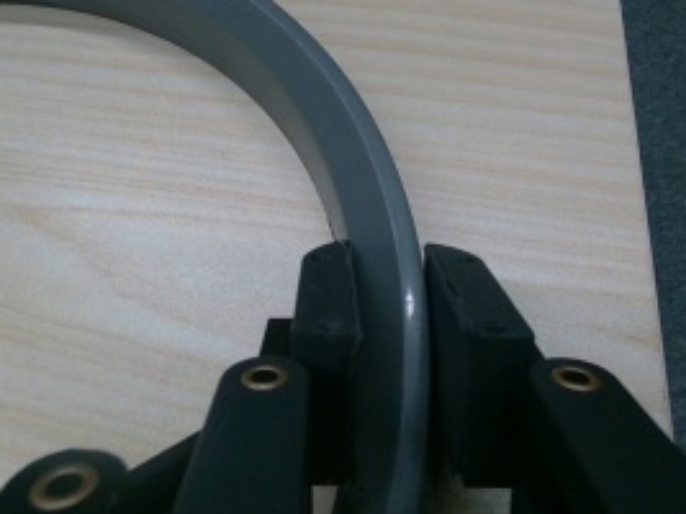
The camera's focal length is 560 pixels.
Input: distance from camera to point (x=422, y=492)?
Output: 79 millimeters
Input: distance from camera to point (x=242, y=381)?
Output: 69 millimeters
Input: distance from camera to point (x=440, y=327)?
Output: 87 millimeters
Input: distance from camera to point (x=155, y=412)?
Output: 106 millimeters
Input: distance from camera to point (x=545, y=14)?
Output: 165 millimeters
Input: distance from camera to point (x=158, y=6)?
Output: 144 millimeters
